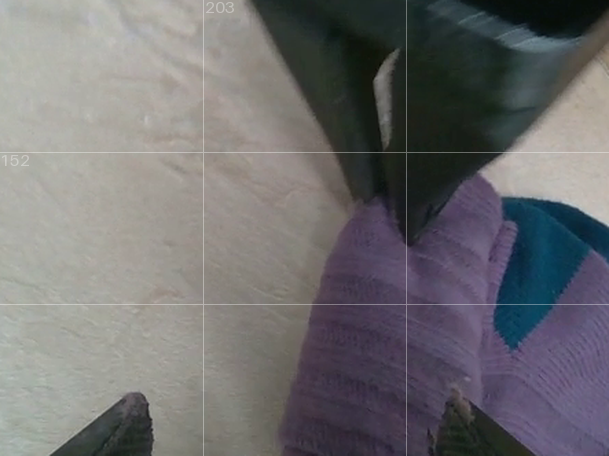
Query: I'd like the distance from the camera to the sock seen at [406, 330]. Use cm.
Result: 12.0
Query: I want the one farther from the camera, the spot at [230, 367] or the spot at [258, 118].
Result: spot at [258, 118]
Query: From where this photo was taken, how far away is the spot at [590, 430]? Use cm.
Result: 15.2
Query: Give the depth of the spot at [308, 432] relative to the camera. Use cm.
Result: 11.2
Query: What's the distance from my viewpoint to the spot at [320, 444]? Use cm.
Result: 11.0
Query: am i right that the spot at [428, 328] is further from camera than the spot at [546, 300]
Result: no
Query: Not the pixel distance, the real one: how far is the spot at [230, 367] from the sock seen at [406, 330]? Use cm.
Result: 4.8
